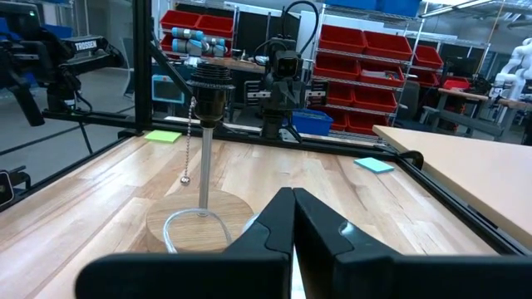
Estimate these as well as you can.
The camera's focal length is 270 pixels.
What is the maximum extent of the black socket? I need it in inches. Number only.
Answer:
2.4
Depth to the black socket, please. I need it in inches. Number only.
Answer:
10.8
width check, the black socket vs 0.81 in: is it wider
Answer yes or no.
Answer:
yes
